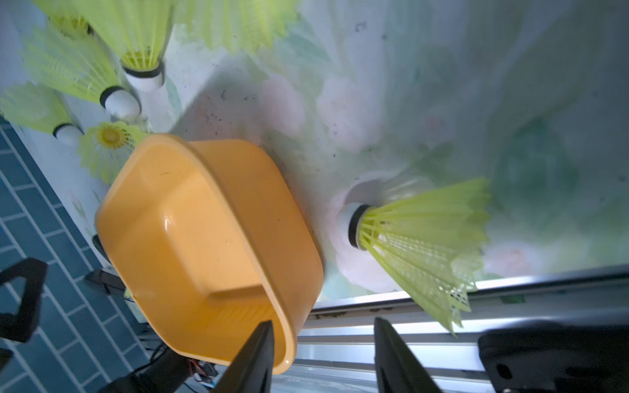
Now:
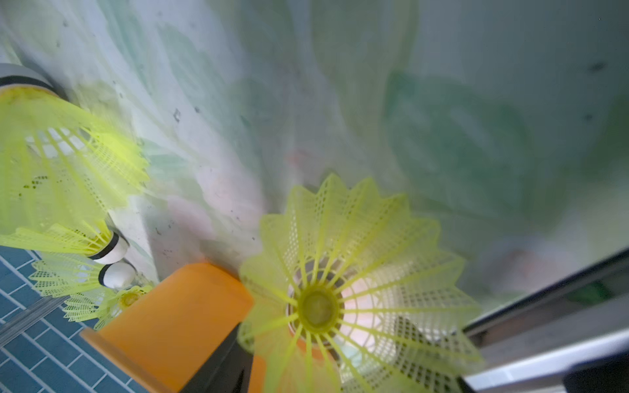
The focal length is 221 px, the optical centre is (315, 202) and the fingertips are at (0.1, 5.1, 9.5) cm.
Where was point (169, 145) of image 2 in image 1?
[325, 40]
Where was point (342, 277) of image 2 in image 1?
[395, 220]
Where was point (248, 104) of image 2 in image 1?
[432, 65]
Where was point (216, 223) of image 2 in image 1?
[307, 125]
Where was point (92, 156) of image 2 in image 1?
out of view
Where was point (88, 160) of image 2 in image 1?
out of view
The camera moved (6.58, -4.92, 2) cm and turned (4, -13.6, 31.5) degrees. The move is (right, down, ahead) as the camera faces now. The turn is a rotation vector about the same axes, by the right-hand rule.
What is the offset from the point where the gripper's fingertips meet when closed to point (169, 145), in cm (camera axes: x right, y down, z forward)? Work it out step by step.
Match in image 1: (325, 40)
Lens distortion: small
Without the rotation = (325, 40) rotated by (-4, 13.6, -31.5) degrees = (295, 67)
Shift in x = 295 − 169 = 126 px
Pixels from centre = 295 − 315 = -20 px
Depth = (focal length × move right − pixels from centre × move ahead) / shift = (221 × 6.58 − (-20) × 2) / 126 = (1454.18 − (-40)) / 126 = 1494.18 / 126 = 11.9 cm
Right of the camera ≈ -7.9 cm
Down from the camera ≈ -2.8 cm
Offset = (right, down, depth) − fingertips = (-7.9, -2.8, 11.9) − (0.1, 5.1, 9.5) = (-8.0, -7.9, 2.4) cm
Would the fingertips close on that exact spot? no
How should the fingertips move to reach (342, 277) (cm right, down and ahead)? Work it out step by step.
Match in image 1: (395, 220)
Lens distortion: small
Without the rotation = (395, 220) rotated by (-4, 13.6, -31.5) degrees = (460, 172)
Shift in x = 460 − 342 = 118 px
Pixels from centre = 460 − 315 = 145 px
Depth = (focal length × move right − pixels from centre × move ahead) / shift = (221 × 6.58 − 145 × 2) / 118 = (1454.18 − 290) / 118 = 1164.18 / 118 = 9.9 cm
Right of the camera ≈ 1.2 cm
Down from the camera ≈ 3.1 cm
Offset = (right, down, depth) − fingertips = (1.2, 3.1, 9.9) − (0.1, 5.1, 9.5) = (1.1, -2.0, 0.4) cm
Would the fingertips close on that exact spot? maybe
